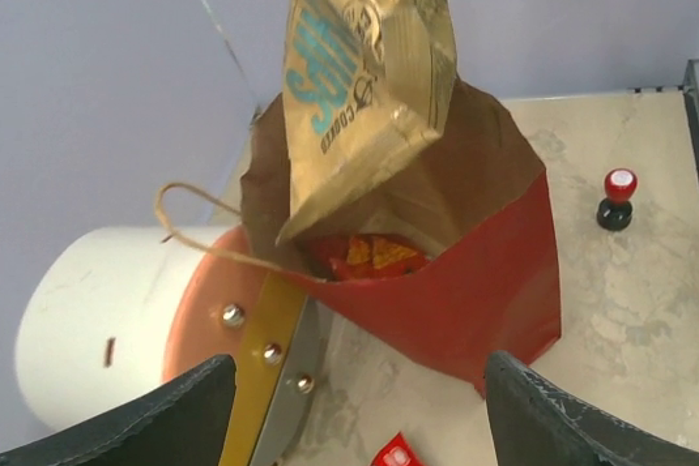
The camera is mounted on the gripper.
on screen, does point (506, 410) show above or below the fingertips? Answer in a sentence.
In the photo, point (506, 410) is below the fingertips.
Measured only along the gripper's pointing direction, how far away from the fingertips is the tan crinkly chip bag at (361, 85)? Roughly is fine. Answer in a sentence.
The fingertips would draw level with the tan crinkly chip bag at (361, 85) after a forward move of 8 in.
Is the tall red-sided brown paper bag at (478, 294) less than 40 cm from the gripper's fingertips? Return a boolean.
True
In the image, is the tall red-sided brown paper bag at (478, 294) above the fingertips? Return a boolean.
True.
